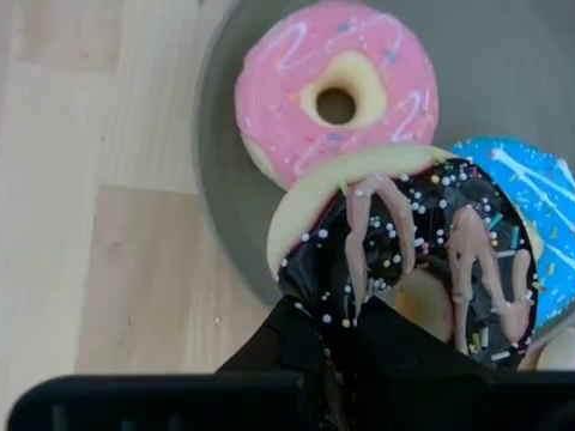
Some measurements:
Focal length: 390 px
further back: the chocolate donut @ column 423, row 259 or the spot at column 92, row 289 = spot at column 92, row 289
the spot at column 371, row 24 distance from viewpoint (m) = 0.146
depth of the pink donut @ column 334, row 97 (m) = 0.157
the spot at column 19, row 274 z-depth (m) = 0.159
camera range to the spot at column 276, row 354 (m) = 0.063
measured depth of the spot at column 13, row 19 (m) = 0.162
